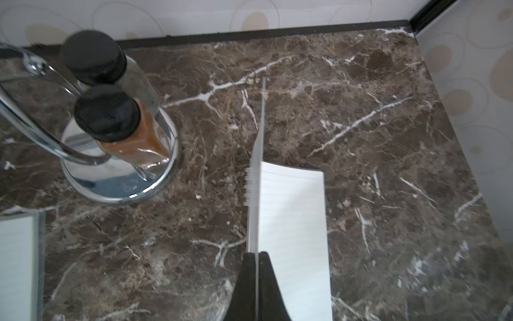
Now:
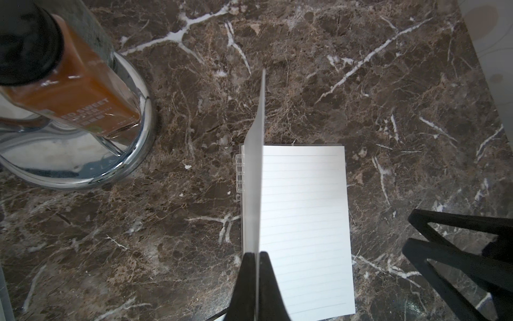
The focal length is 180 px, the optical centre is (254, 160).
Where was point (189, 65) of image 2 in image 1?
[210, 118]
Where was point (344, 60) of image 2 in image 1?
[334, 124]
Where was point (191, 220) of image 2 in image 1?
[194, 242]
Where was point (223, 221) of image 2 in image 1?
[220, 247]
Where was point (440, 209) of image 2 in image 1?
[419, 264]
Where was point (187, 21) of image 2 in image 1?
[214, 86]
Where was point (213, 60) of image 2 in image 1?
[229, 116]
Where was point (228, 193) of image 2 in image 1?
[228, 222]
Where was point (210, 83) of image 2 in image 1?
[225, 133]
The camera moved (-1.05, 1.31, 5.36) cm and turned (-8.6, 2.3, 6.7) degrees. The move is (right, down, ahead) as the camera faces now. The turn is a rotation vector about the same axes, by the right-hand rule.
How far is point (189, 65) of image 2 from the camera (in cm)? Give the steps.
Match in image 1: (210, 118)
Lens distortion: small, but non-square pixels can throw off triangulation
Depth ≈ 22.1 cm
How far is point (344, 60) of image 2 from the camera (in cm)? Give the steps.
Match in image 1: (334, 124)
Lens distortion: small, but non-square pixels can throw off triangulation
Depth ≈ 26.9 cm
